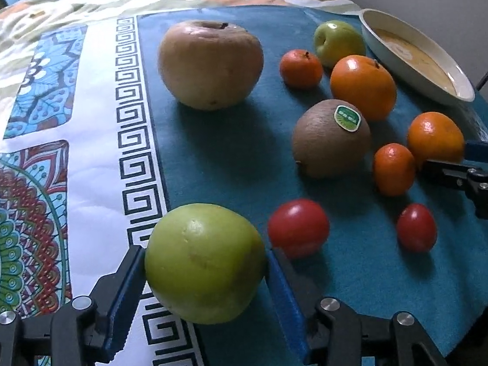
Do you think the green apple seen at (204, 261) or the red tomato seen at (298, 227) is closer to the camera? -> The green apple.
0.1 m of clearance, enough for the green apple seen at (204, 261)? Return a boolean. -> True
